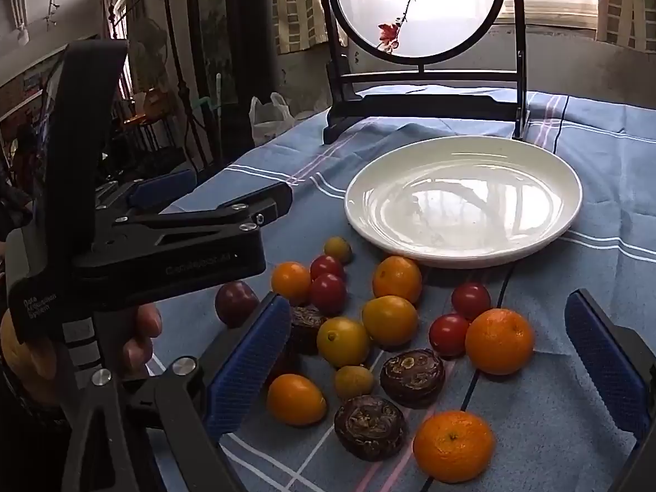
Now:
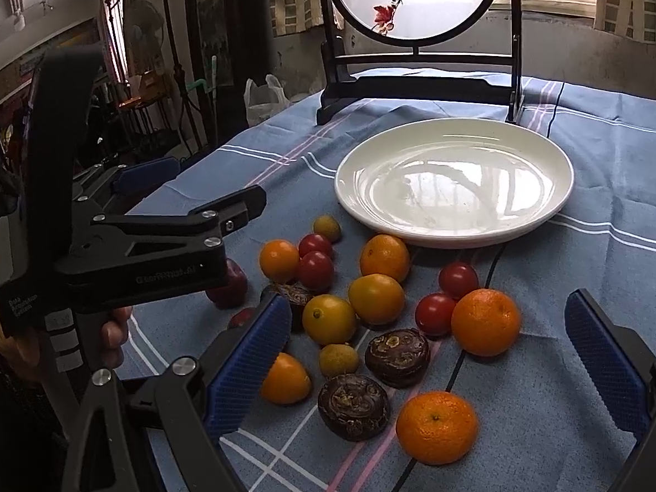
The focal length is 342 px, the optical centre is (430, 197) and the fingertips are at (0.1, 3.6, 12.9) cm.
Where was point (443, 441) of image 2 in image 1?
[460, 459]
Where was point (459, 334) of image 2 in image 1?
[473, 354]
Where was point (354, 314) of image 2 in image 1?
[367, 336]
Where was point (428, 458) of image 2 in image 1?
[445, 477]
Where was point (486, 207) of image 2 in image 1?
[494, 225]
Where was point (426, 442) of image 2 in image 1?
[443, 461]
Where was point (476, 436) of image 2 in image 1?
[492, 454]
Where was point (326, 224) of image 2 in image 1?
[337, 246]
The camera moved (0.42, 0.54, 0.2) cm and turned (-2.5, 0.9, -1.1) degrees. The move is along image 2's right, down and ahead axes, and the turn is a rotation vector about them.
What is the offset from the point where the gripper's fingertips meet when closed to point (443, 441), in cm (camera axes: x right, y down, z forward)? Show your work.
In image 1: (460, 459)
Lens distortion: too large to triangulate
Depth ≈ 14.0 cm
Right of the camera ≈ 0.7 cm
Down from the camera ≈ 12.3 cm
From the fingertips = (right, down, depth) − fingertips = (0.7, 12.3, 14.0) − (0.1, 3.6, 12.9) = (0.6, 8.7, 1.1) cm
Between the fingers? no
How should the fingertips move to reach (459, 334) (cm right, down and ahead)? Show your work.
In image 1: (473, 354)
Lens distortion: too large to triangulate
Depth ≈ 20.4 cm
Right of the camera ≈ 1.9 cm
Down from the camera ≈ 8.7 cm
From the fingertips = (right, down, depth) − fingertips = (1.9, 8.7, 20.4) − (0.1, 3.6, 12.9) = (1.8, 5.1, 7.5) cm
Between the fingers? no
